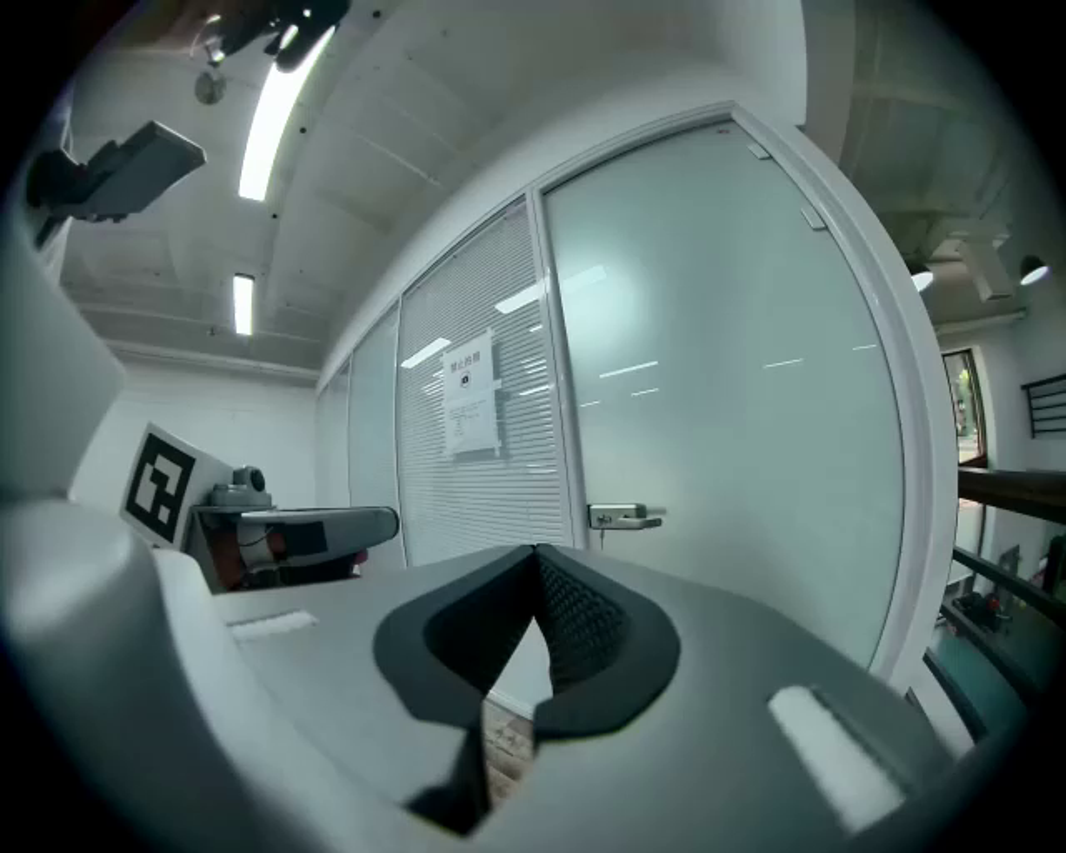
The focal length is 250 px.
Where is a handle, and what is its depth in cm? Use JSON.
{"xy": [622, 522], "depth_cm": 65.1}
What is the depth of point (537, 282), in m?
0.831
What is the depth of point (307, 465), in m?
3.298
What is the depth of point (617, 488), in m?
0.680
